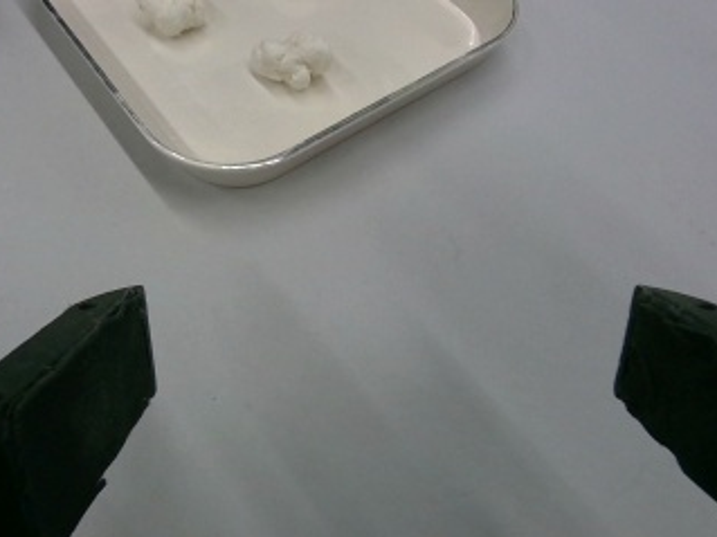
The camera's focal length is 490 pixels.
**Question:** To pick up the white cotton wad near [291, 61], how wide is it across? (Unit: centimeters) Answer in a sentence.
**Answer:** It's about 2.5 cm across.

**Question:** Find the real distance, not the image one, between the tray near [232, 129] and the white cotton wad near [291, 61]. (Unit: centimeters) Answer in a sentence.
**Answer:** I get 3.1 cm.

**Question:** What's the depth of the tray near [232, 129] in this frame? (Unit: centimeters) Answer in a sentence.
**Answer:** It's about 16.5 cm away.

